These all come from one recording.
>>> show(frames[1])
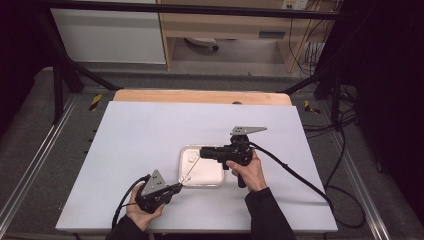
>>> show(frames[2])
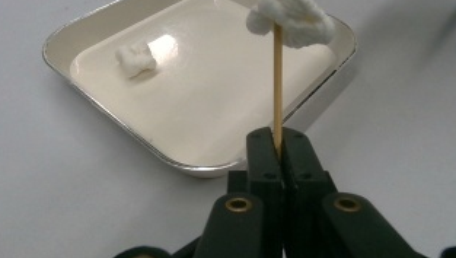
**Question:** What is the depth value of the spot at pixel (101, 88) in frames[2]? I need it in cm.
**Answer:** roughly 19.1 cm

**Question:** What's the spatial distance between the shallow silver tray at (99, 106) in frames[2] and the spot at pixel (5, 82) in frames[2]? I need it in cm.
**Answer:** roughly 8.4 cm

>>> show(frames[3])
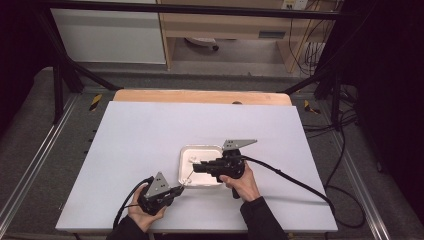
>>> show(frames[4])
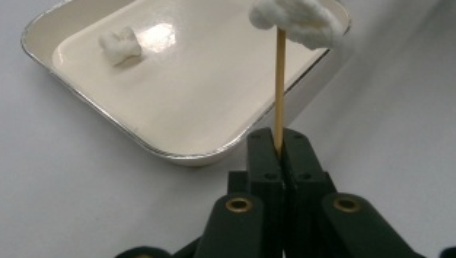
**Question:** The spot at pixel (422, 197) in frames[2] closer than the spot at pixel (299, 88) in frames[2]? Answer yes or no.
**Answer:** yes

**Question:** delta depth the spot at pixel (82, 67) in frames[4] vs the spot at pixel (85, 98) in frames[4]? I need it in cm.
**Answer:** roughly 3.8 cm

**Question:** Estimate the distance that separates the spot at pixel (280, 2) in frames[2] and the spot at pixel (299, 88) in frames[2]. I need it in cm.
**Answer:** roughly 11.4 cm

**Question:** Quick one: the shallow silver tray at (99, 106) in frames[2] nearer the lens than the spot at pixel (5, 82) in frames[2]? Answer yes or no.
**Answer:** yes

